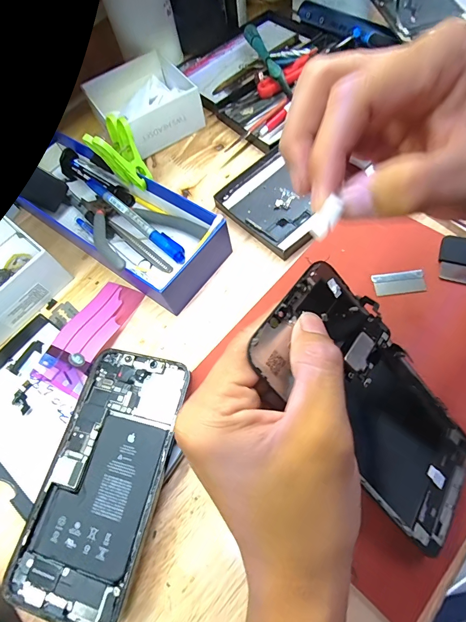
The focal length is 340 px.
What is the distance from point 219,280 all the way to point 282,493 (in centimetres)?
20.6

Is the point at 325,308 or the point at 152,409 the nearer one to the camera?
the point at 325,308

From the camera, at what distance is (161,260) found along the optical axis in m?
0.319

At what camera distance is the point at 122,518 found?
215 millimetres

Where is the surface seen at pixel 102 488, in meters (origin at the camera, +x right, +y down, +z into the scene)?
(-0.085, 0.116, 0.224)

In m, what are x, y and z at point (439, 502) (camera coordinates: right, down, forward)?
(0.115, 0.107, 0.191)

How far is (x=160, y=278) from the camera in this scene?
12.25 inches

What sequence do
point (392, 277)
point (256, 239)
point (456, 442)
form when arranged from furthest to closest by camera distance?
1. point (256, 239)
2. point (392, 277)
3. point (456, 442)

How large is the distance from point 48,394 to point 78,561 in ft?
0.404

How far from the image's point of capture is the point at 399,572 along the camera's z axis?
199 mm

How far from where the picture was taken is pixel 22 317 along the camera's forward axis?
308mm

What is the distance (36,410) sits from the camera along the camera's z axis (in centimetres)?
27.4

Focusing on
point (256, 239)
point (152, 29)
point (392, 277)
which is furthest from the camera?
point (152, 29)

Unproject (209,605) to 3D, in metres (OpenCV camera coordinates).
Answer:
(-0.014, 0.177, 0.207)

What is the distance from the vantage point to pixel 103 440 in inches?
9.37

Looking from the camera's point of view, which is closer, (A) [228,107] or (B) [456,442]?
(B) [456,442]

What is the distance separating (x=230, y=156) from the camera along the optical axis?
1.214 ft

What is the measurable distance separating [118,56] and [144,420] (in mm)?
430

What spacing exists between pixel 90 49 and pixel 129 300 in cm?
32.5

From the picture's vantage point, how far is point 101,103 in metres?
0.389

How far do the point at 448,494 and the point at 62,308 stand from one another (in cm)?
32.2

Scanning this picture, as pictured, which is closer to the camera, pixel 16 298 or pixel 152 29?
pixel 16 298

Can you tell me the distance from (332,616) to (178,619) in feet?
0.418
